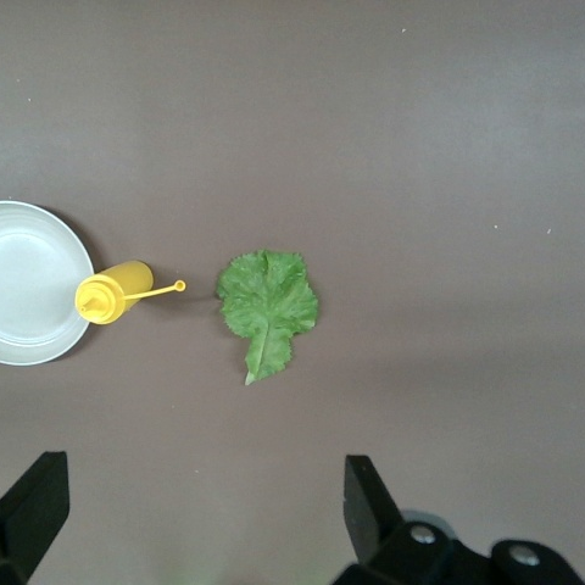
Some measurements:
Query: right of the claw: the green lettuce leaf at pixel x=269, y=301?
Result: Yes.
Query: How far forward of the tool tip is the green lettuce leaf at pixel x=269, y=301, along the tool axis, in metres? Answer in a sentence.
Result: The forward offset of the green lettuce leaf at pixel x=269, y=301 from the gripper's fingertips along the gripper's axis is 0.407 metres.
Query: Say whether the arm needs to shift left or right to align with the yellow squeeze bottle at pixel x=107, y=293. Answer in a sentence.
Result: With the gripper as reference, the yellow squeeze bottle at pixel x=107, y=293 sits to the left.
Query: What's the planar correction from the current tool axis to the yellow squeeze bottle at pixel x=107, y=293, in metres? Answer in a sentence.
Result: Aligning the claw with the yellow squeeze bottle at pixel x=107, y=293 in the gripper's own frame takes 0.108 metres left and 0.030 metres up.
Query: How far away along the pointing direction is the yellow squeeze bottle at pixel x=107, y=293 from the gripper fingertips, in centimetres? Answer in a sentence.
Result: In the gripper's forward direction, the gap from the tips to the yellow squeeze bottle at pixel x=107, y=293 measures 27.1 centimetres.
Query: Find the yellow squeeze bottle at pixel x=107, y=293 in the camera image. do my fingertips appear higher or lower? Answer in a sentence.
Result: In the camera image, the fingertips appear lower than the yellow squeeze bottle at pixel x=107, y=293.
